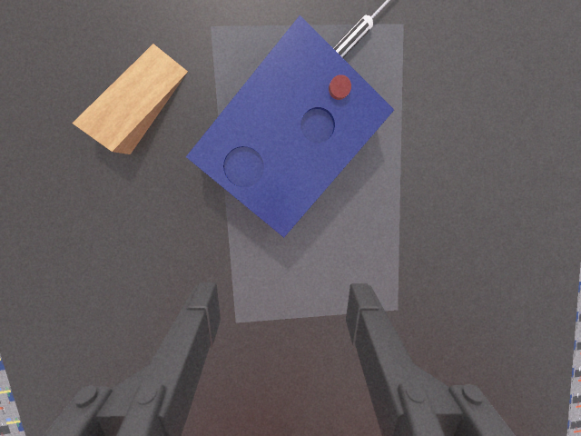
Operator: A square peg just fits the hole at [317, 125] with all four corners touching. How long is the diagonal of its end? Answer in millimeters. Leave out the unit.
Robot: 42
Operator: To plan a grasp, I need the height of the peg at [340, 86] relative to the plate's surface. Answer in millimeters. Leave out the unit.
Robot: 9
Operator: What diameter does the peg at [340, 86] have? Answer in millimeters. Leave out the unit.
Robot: 25
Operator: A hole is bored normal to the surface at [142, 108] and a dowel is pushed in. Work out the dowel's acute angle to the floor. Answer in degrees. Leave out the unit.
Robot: 73
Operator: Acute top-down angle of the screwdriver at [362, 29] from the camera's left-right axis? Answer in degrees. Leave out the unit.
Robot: 45
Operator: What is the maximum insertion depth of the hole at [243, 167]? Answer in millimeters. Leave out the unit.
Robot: 6
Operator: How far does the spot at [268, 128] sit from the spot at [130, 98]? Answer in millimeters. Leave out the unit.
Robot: 189
